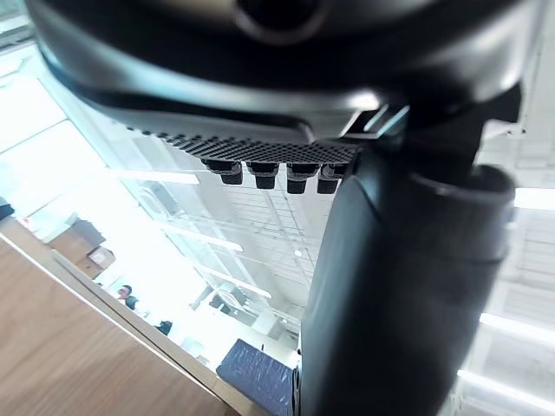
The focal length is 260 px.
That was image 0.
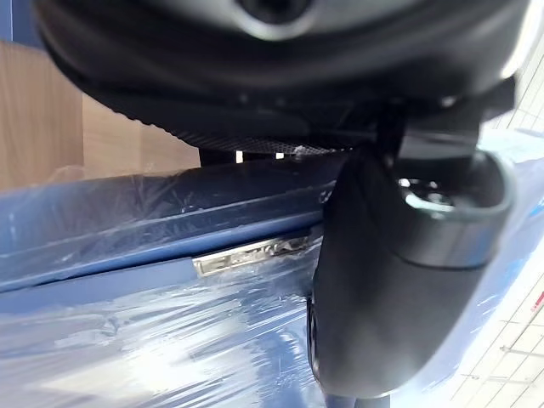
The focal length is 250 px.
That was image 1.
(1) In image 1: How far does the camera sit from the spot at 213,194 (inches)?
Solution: Around 2.7 in.
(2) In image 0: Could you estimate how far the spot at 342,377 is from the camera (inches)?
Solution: Around 2.1 in.
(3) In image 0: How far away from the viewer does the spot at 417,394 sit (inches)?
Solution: Around 2.0 in.
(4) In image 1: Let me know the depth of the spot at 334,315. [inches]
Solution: Around 2.4 in.
